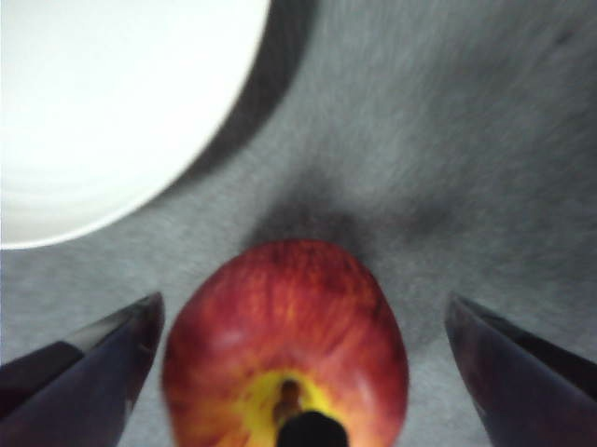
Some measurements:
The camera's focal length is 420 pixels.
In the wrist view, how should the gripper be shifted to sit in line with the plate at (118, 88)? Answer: 7.2 centimeters left, 6.2 centimeters up.
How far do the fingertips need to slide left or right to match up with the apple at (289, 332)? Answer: 0.4 centimeters left.
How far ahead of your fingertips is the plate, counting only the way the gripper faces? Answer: About 5.6 centimeters.
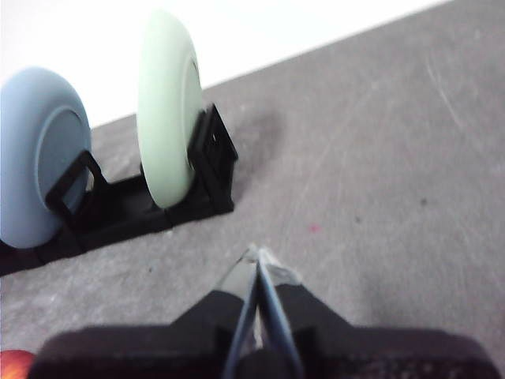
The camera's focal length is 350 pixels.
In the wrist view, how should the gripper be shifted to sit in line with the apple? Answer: 14.6 centimeters left, 10.4 centimeters down.
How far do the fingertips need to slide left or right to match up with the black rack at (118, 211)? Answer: 17.4 centimeters left.
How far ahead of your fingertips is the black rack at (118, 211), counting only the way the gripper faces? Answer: About 29.0 centimeters.
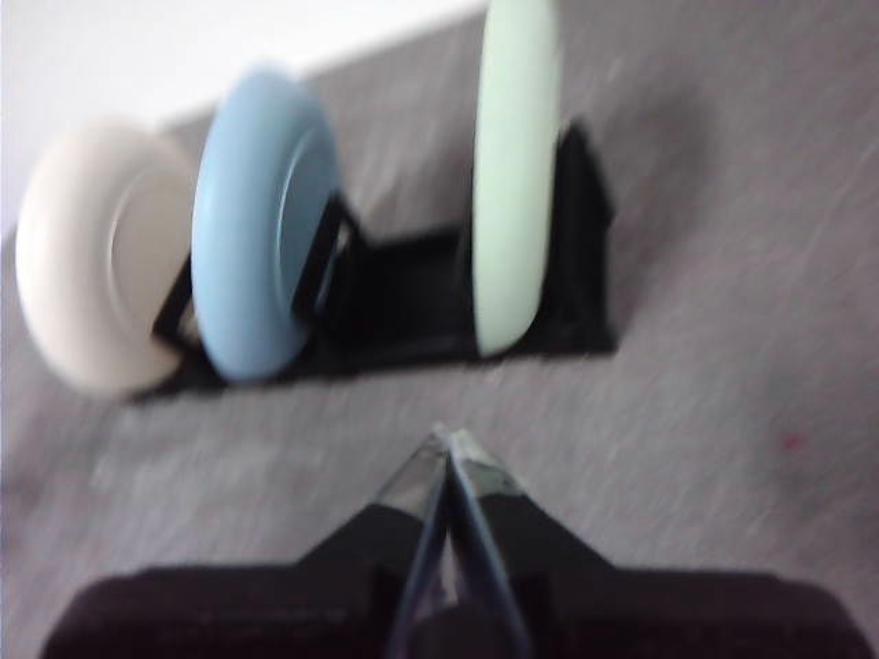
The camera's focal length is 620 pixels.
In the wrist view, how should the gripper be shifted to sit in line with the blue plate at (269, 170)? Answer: 9.1 centimeters left, 3.2 centimeters up.
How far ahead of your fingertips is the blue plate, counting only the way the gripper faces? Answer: About 20.9 centimeters.
